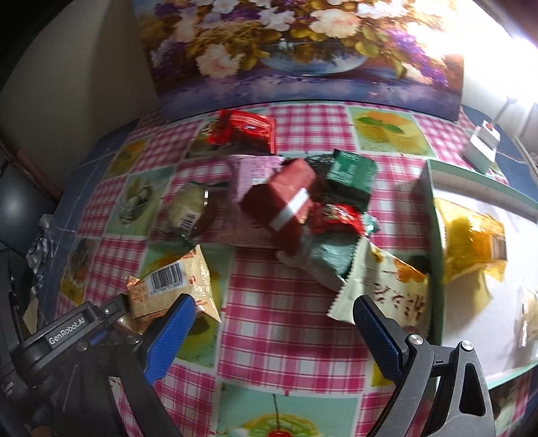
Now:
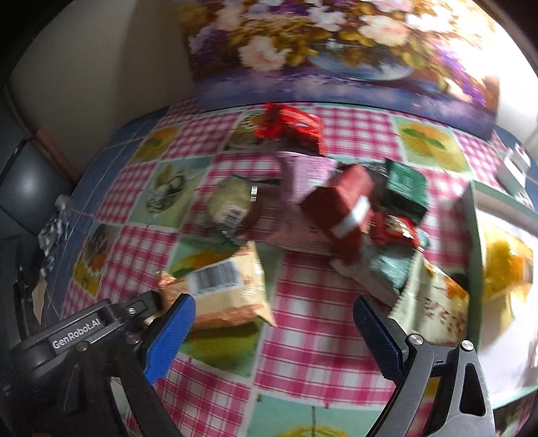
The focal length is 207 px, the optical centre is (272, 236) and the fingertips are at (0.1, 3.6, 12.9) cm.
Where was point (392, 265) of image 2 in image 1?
[334, 252]
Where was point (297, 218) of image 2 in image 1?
[240, 216]
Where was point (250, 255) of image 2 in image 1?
[196, 256]
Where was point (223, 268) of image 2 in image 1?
[171, 269]
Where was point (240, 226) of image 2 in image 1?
[194, 228]
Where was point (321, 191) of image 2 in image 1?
[257, 188]
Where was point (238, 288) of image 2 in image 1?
[183, 286]
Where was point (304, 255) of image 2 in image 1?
[253, 250]
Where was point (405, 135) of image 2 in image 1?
[360, 124]
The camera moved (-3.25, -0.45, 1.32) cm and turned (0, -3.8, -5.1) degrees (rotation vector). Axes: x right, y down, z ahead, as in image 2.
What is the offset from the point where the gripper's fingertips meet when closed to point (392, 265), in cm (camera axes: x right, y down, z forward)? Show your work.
Match in image 1: (334, 252)
Lens distortion: too large to triangulate
Depth ~ 12.9 cm
Right of the camera ~ 8.5 cm
Down from the camera ~ 2.0 cm
From the fingertips = (right, down, depth) - fingertips = (8.5, 2.0, 12.9) - (0.1, 3.6, 12.9) = (8.4, -1.6, 0.0) cm
Between the fingers? no
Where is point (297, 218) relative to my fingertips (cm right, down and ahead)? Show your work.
Match in image 1: (240, 216)
Lens distortion: small
With the camera's turn undone = (240, 216) rotated by (0, 3.8, 5.1) degrees = (256, 214)
Disparity in x = 256 - 297 = -41 px
Pixels from centre = 256 - 272 = -16 px
Depth = (focal length * move right - pixels from centre * move ahead) / disparity = (207 * (-3.25) - (-16) * 1.32) / (-41) = (-672.75 - (-21.12)) / (-41) = -651.63 / (-41) = 15.9 cm
Right of the camera = (x - centre x) * depth / focal length = (297 - 272) * 15.9 / 207 = 1.9 cm
Down from the camera = (y - centre y) * depth / focal length = (218 - 236) * 15.9 / 207 = -1.4 cm
From the fingertips = (right, down, depth) - fingertips = (1.9, -1.4, 15.9) - (0.1, 3.6, 12.9) = (1.8, -5.0, 3.0) cm
Between the fingers? no
